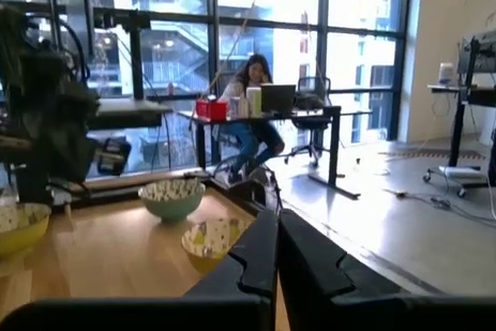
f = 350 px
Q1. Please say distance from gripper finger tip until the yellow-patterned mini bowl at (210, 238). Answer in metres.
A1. 0.404

